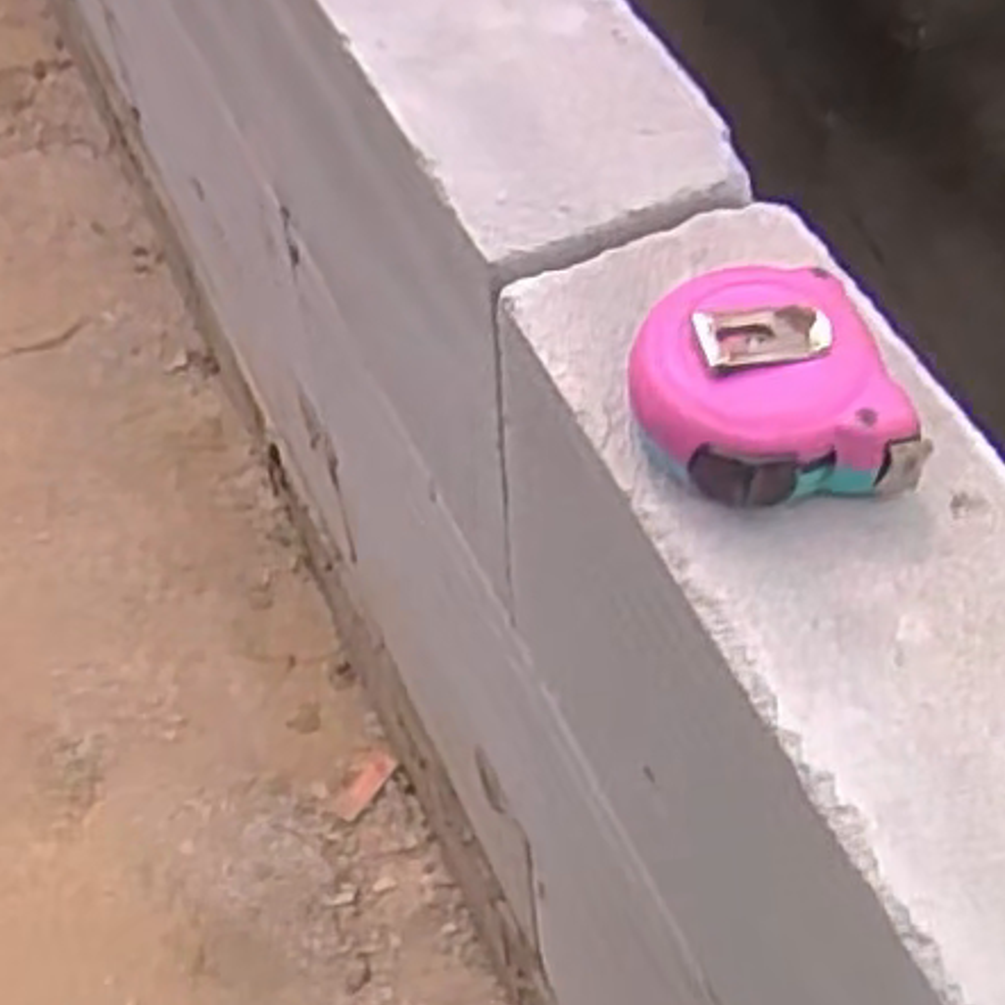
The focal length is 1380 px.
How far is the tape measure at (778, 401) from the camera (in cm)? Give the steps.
Edges: (629, 407), (914, 407)
Physical size ≈ 7.6 cm
Size in the image = 914 − 629 = 285 px
Depth = focal length × physical size / size in the image = 1380 × 7.6 / 285 = 36.8 cm
